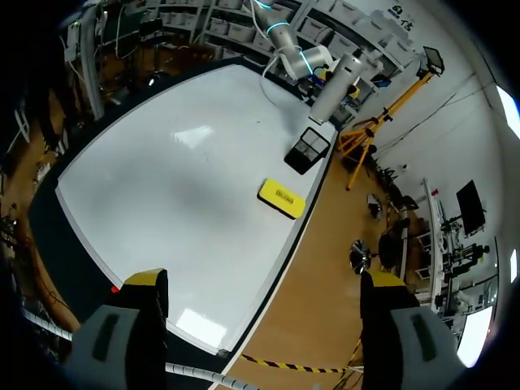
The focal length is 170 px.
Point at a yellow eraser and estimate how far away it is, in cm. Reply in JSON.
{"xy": [273, 194], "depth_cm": 38.0}
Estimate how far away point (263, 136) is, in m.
0.478
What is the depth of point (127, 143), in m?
0.311
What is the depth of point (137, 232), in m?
0.260
